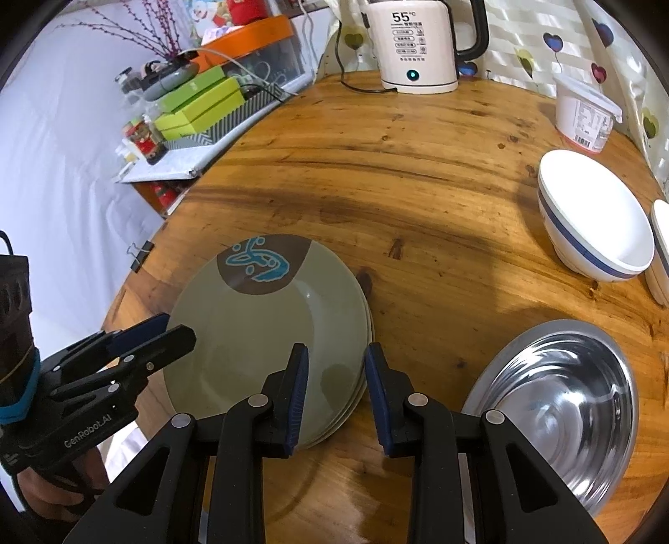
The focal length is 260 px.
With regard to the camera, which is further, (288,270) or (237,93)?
(237,93)

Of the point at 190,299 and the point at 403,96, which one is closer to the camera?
the point at 190,299

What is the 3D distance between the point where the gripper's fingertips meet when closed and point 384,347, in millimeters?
40

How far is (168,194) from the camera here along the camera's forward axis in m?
0.828

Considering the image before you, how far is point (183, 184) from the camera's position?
856mm

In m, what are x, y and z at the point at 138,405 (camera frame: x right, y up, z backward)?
(-0.196, -0.121, -0.180)

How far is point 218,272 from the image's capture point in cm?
18.1

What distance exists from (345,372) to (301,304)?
2.10 inches

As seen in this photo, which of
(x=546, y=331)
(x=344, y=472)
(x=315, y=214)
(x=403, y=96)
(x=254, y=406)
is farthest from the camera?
(x=403, y=96)

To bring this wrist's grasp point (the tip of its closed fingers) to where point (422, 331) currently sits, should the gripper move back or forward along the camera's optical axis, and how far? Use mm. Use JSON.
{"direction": "forward", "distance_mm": 24}

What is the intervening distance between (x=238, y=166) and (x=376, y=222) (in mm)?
244

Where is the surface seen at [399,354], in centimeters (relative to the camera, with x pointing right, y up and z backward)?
(4.0, -4.3, -15.0)

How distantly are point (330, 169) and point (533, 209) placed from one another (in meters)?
0.209

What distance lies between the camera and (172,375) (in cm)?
14.6

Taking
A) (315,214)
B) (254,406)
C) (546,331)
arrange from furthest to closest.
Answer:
(315,214), (546,331), (254,406)

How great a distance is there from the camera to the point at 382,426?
0.236 ft

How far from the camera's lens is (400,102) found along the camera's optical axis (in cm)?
31.4

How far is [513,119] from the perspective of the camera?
0.797 feet

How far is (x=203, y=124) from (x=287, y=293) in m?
0.488

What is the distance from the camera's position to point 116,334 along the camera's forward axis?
0.441ft

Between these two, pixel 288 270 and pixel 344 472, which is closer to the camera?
pixel 344 472

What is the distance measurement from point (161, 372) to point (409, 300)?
8.85 inches

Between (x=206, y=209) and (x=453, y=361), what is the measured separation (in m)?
0.315

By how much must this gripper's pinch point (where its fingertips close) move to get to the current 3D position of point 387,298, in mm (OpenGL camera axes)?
(35, 27, -41)

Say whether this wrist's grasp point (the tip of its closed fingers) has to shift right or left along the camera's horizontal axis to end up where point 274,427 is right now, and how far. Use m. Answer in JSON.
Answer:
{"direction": "left", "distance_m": 0.019}

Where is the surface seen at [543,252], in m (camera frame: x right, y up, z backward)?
(0.164, 0.024, -0.151)

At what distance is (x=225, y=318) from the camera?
0.557ft
